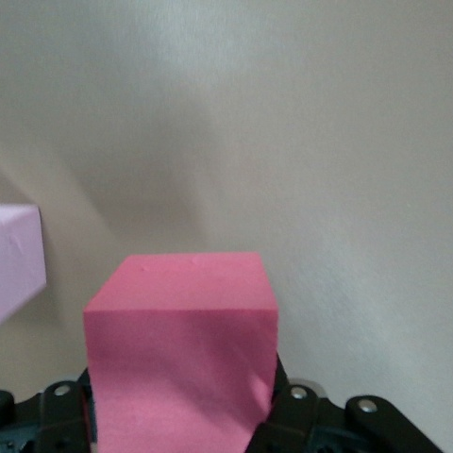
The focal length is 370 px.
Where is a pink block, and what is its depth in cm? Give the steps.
Pixel: (182, 326)
Endpoints: (88, 352), (276, 352)
Size in pixels = 276 - 88 = 188 px
Real size ≈ 5.8 cm
Depth = focal length * real size / size in pixels = 370 * 5.8 / 188 = 11.4 cm
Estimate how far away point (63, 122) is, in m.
0.252
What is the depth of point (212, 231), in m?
0.267
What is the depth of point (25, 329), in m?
0.293
